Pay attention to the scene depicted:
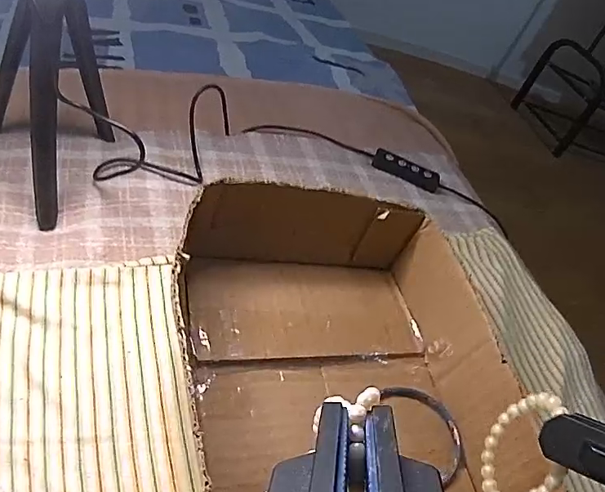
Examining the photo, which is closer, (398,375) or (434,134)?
(398,375)

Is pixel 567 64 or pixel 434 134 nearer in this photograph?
pixel 434 134

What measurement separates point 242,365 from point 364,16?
1.703 metres

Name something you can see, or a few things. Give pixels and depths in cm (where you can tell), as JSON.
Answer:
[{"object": "black tripod", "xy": [45, 46], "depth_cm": 26.8}, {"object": "red-and-bead bracelet", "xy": [361, 403]}, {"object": "open cardboard box", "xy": [220, 234], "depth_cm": 31.6}]

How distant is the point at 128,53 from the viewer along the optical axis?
53.2cm

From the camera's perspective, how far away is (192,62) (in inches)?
21.86

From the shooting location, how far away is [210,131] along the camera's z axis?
17.34 inches

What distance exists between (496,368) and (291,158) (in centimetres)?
26.3

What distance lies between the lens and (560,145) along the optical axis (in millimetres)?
1645

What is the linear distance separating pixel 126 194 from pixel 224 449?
7.97 inches

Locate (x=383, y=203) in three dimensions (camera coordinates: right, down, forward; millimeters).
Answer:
(53, -29, 331)

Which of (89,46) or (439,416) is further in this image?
(89,46)

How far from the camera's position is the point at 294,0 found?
2.860ft

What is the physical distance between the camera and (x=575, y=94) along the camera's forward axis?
6.869 feet

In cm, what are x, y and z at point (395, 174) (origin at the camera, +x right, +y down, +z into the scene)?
(9.0, -7.1, 48.8)

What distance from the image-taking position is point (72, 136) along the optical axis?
0.384 m

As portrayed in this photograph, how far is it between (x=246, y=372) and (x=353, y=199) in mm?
129

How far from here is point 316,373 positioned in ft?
0.955
